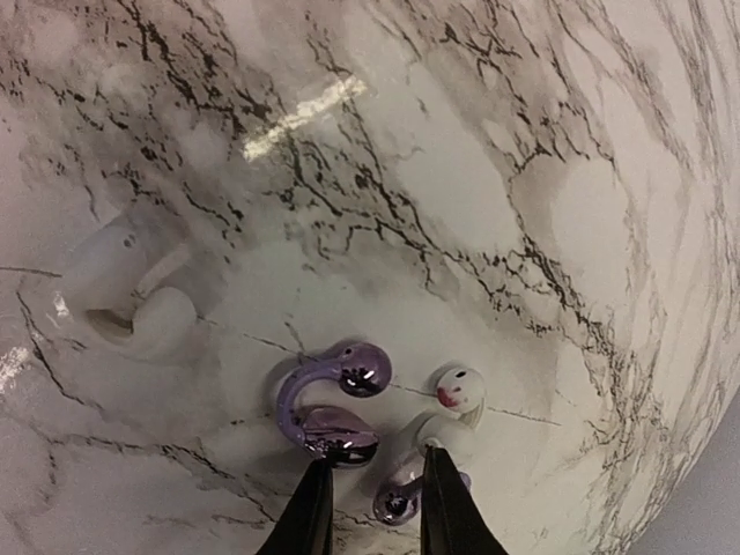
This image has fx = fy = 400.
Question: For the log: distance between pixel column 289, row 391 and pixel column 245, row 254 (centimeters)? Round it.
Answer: 3 centimeters.

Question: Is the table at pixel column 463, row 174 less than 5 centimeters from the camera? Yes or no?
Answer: No.

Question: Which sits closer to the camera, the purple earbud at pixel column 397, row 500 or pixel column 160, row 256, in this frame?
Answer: Pixel column 160, row 256.

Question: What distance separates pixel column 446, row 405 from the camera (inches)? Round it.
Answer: 4 inches.

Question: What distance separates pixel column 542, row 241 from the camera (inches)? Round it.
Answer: 4 inches.

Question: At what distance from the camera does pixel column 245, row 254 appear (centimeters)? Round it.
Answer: 8 centimeters.

